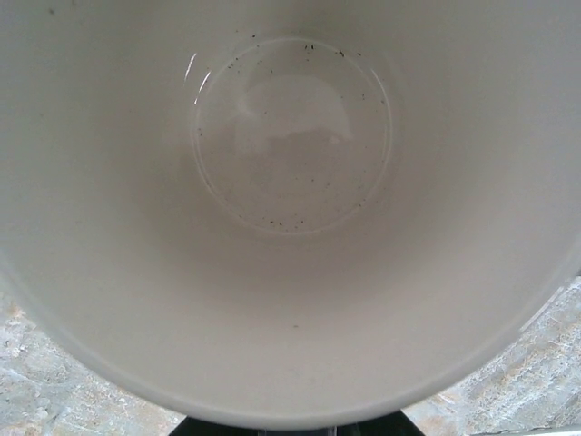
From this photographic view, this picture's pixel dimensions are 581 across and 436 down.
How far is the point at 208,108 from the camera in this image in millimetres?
117

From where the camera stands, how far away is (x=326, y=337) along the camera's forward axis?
0.065m

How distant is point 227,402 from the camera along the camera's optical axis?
0.168 feet

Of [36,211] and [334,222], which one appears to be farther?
[334,222]

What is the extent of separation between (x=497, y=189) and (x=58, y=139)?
0.255 feet

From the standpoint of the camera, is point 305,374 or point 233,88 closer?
point 305,374

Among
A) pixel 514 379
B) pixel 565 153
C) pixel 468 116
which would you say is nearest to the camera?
pixel 565 153

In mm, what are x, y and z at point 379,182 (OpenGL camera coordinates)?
(31, 13, -122)

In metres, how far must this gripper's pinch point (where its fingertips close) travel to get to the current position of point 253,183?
0.058

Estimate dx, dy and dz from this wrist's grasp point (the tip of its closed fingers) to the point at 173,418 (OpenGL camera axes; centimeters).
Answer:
(-5.0, -5.0, -5.2)

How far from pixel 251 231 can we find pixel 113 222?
0.059 m

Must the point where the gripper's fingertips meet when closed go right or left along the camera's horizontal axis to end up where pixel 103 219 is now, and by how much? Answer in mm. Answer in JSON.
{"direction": "left", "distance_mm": 37}

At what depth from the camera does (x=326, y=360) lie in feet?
0.194

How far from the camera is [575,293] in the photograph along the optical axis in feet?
0.446

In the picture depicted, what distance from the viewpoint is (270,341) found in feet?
0.213

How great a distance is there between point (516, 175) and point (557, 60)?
18mm

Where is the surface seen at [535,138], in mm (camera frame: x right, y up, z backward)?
(39, 13, -56)

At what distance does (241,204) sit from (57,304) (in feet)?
0.264

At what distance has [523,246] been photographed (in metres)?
0.053

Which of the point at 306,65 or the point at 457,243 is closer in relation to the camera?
the point at 457,243

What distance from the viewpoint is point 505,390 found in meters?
0.143

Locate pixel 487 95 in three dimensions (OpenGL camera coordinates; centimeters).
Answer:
(3.7, 2.3, -6.6)

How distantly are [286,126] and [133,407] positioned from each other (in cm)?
13.0

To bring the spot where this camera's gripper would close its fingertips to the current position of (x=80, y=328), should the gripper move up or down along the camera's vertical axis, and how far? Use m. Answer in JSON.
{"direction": "up", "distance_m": 0.017}

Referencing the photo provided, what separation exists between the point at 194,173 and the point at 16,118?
61 millimetres

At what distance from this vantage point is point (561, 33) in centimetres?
5.3

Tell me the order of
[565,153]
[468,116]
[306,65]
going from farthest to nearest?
1. [306,65]
2. [468,116]
3. [565,153]
